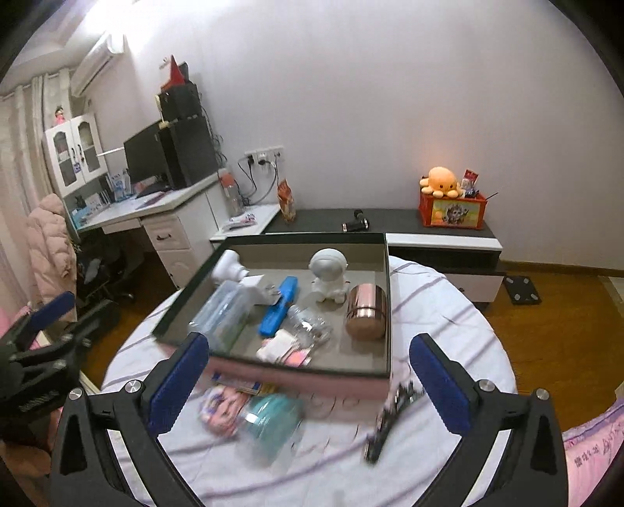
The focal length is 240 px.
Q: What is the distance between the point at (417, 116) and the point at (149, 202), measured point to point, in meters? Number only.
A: 1.483
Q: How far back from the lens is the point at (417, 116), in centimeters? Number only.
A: 93.2
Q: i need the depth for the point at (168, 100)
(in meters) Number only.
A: 0.870
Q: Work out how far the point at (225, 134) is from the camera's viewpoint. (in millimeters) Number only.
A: 1229
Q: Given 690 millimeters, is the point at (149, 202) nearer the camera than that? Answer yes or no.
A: No.
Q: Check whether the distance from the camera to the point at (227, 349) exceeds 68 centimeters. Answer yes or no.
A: No.
